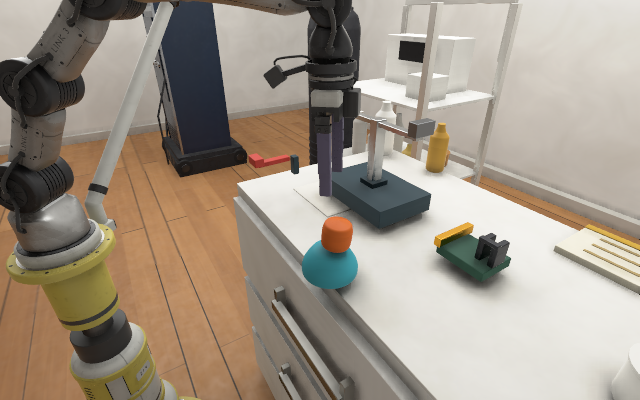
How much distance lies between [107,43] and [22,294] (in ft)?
9.62

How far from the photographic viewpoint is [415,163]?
113.2cm

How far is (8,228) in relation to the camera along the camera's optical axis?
231.3 centimetres

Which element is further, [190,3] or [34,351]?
[190,3]

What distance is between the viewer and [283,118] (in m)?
4.65

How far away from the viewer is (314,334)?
710mm

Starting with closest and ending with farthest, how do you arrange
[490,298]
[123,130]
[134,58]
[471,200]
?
[490,298], [123,130], [471,200], [134,58]

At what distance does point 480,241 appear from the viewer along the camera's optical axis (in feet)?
2.02

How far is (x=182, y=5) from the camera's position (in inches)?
101.21

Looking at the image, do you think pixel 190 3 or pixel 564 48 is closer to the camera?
pixel 564 48

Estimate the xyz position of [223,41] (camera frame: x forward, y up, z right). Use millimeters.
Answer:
(4226, 1953, -1189)

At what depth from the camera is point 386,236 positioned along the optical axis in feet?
2.52

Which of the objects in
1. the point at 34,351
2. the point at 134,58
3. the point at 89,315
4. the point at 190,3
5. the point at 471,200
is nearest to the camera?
the point at 89,315

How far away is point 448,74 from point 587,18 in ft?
5.18

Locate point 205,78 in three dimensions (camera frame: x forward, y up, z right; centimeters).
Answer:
(286.6, 101.5, -95.7)

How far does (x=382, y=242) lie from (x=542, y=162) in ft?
8.23

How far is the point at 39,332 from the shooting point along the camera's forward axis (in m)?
1.56

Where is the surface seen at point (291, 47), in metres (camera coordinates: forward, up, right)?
(4.710, 2.094, -0.391)

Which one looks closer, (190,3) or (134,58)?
(190,3)

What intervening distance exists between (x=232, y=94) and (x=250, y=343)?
12.325 ft

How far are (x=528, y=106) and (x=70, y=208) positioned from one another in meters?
2.97

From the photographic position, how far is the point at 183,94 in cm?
282.7

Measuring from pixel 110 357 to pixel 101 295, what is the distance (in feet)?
0.54
